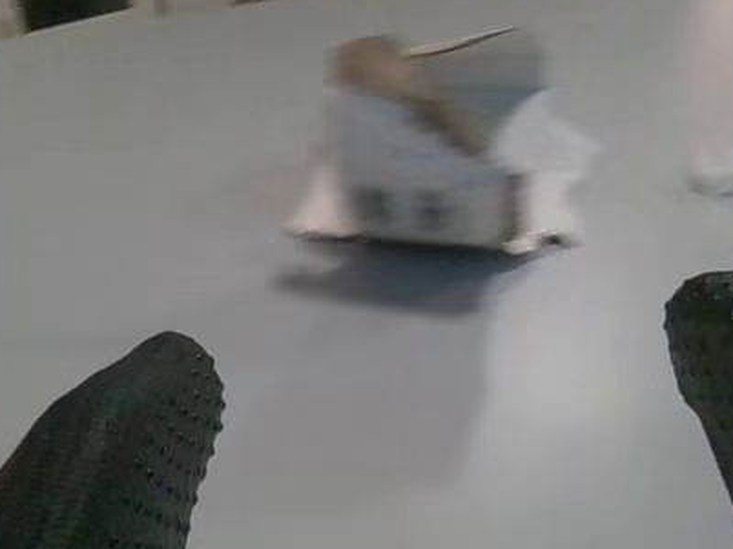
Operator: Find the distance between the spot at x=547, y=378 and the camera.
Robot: Approximately 0.24 metres.
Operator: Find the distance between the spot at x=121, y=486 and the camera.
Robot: Approximately 0.07 metres.
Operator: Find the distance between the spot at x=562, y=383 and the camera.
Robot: Approximately 0.24 metres.
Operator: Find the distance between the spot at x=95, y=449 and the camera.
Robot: Approximately 0.07 metres.
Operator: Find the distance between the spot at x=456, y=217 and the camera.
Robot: Approximately 0.26 metres.
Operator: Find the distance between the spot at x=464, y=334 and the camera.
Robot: Approximately 0.26 metres.
